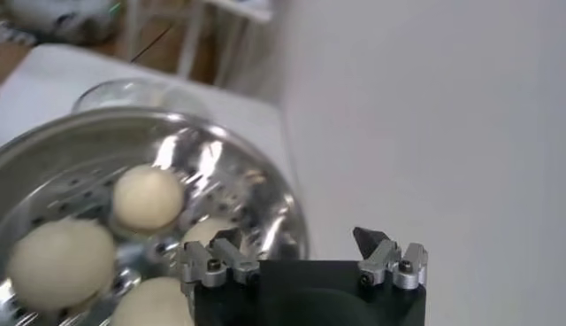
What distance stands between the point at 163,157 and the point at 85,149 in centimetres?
9.0

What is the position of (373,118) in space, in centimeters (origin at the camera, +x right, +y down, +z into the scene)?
(15.0, -7.9, 49.7)

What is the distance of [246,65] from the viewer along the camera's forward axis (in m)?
1.386

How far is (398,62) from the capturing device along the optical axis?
0.466 metres

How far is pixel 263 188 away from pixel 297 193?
12.33 inches

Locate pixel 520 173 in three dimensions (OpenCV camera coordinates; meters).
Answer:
(0.231, 0.009, 0.283)

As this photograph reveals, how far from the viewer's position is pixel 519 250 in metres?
0.272

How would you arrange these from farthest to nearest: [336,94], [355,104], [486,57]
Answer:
1. [336,94]
2. [355,104]
3. [486,57]

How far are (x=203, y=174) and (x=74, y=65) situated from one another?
0.503 metres

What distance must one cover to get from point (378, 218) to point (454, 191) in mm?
131

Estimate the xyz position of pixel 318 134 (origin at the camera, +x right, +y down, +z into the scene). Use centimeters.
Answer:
(7.4, -6.9, 66.4)

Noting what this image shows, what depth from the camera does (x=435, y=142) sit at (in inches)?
14.82

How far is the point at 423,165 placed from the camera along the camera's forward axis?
1.277 feet

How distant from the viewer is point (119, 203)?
31.0 cm

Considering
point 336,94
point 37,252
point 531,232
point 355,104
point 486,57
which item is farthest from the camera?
point 336,94

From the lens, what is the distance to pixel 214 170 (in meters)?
0.414

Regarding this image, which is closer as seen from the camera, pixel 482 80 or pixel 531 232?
pixel 531 232

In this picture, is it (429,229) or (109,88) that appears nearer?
(429,229)

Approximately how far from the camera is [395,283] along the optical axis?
0.148m

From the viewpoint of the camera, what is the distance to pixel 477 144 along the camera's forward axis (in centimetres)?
32.6

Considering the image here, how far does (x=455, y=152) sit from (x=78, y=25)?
6.284 ft

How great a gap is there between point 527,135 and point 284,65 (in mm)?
755
